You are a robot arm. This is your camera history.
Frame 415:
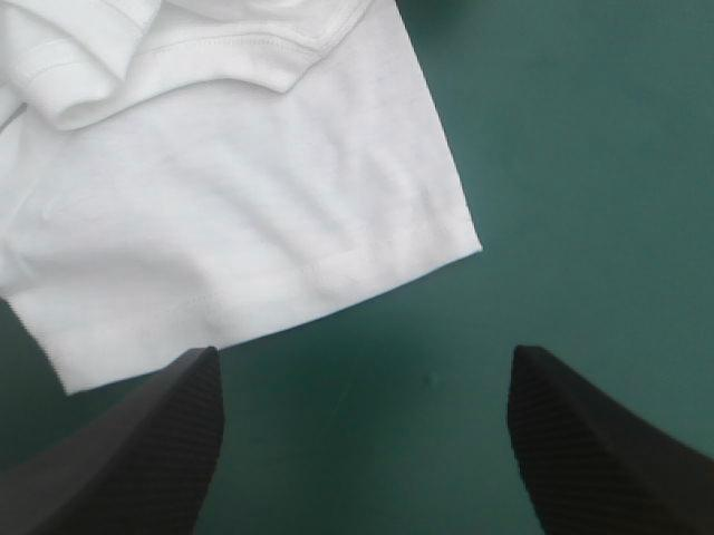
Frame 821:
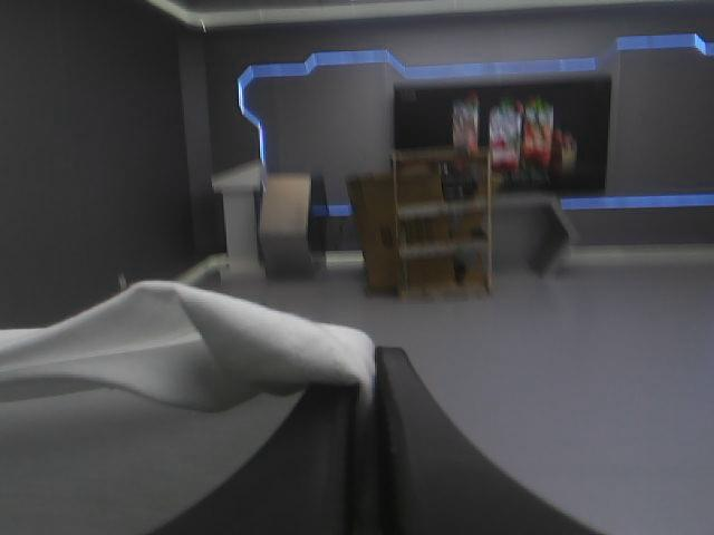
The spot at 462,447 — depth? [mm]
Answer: ~78 millimetres.
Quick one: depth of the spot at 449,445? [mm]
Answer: ~81 millimetres.
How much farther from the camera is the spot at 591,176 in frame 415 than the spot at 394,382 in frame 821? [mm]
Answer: 151 millimetres.
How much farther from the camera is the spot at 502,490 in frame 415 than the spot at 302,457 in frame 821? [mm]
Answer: 155 millimetres.
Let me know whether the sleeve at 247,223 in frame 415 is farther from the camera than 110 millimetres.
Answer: Yes.
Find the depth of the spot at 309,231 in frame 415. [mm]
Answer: ~241 millimetres.
